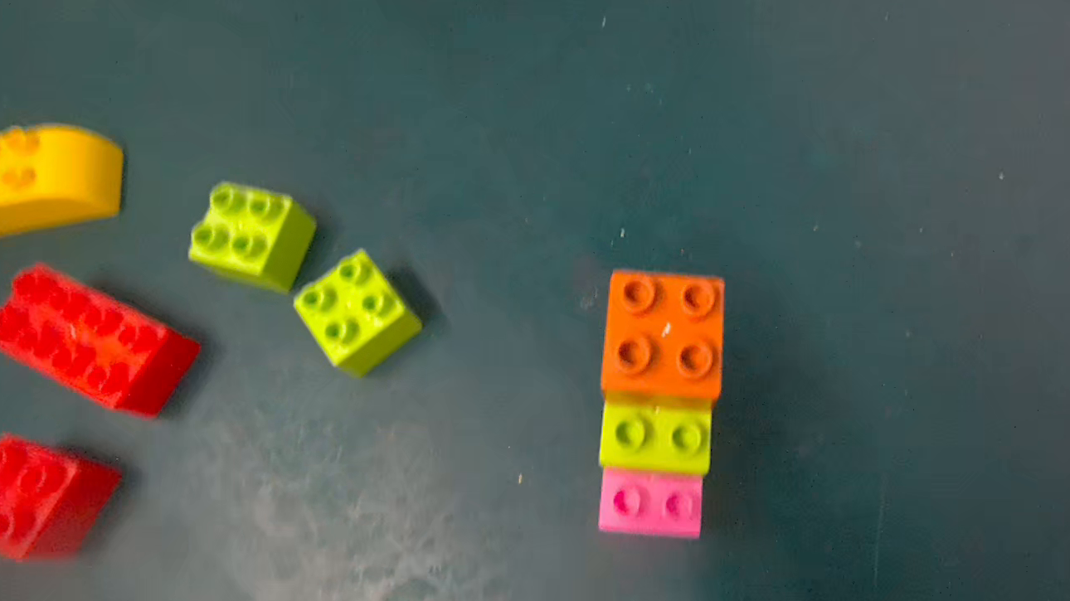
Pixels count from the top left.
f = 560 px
<question>If the yellow brick at pixel column 29, row 178 and the orange square traded places, would the orange square end up to the left or right of the yellow brick at pixel column 29, row 178?</question>
<answer>Left.</answer>
<question>If the photo were rotated 90 degrees counterclockwise, would the yellow brick at pixel column 29, row 178 appear below or above the lime green brick at pixel column 256, row 230?</question>
<answer>Below.</answer>
<question>Which side of the orange square, left or right in the camera view, faces away from the lime green brick at pixel column 256, row 230?</question>
<answer>Right.</answer>
